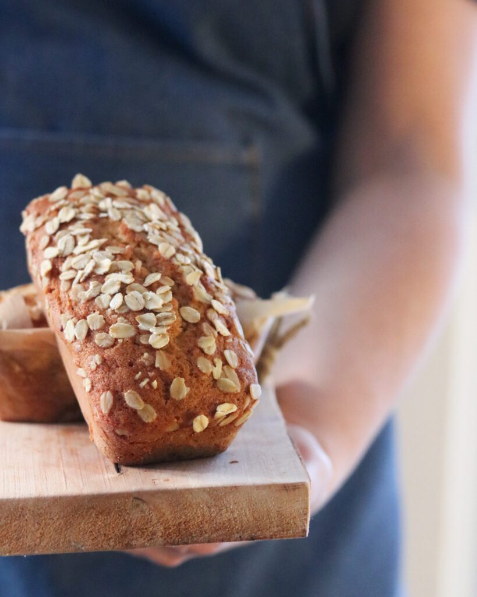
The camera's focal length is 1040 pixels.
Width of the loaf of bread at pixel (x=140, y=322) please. Around 7.5 centimetres, I'd say.
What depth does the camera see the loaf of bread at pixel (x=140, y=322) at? Looks like 43.6 centimetres.
